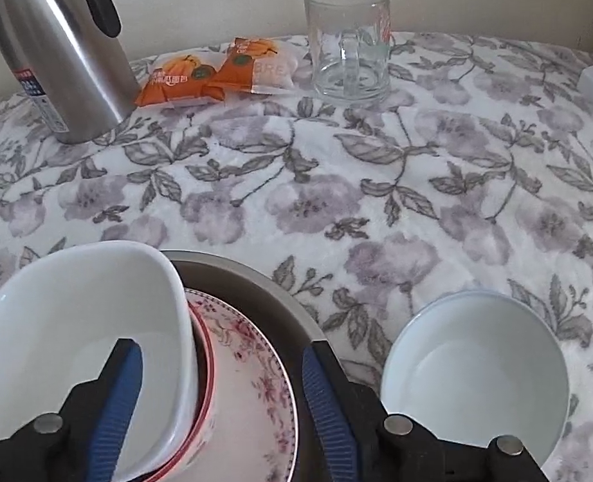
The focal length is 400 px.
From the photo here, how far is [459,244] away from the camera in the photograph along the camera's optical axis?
0.946ft

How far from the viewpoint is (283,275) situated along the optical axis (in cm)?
28.9

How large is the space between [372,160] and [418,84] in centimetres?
14.0

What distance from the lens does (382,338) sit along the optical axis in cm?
25.5

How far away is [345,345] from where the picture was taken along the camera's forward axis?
255 millimetres

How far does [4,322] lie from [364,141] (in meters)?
0.302

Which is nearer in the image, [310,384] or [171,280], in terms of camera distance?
[310,384]

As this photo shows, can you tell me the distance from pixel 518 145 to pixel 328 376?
0.344m

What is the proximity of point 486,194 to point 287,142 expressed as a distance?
7.22 inches

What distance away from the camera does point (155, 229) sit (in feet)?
1.058

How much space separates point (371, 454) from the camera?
0.073 meters

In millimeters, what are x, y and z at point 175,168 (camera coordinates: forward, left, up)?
(350, 110, 67)

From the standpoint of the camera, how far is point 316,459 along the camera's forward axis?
6.63 inches

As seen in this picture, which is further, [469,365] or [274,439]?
[469,365]

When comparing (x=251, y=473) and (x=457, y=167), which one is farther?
(x=457, y=167)

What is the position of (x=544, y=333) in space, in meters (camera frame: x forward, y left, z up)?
(0.194, -0.148, -0.052)

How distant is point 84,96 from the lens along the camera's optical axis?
367mm

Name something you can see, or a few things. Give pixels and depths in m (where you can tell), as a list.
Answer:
- red-rimmed bowl [205,370]
- glass mug [350,42]
- steel pan [308,325]: 0.204 m
- steel thermos jug [57,49]: 0.315 m
- white square bowl [83,306]: 0.170 m
- pink-flowered plate [256,441]: 0.191 m
